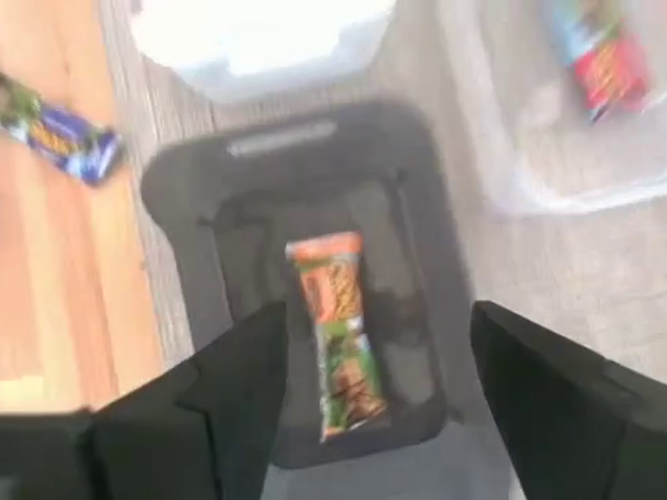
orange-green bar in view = Yes
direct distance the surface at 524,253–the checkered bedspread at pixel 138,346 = No checkered bedspread in this image
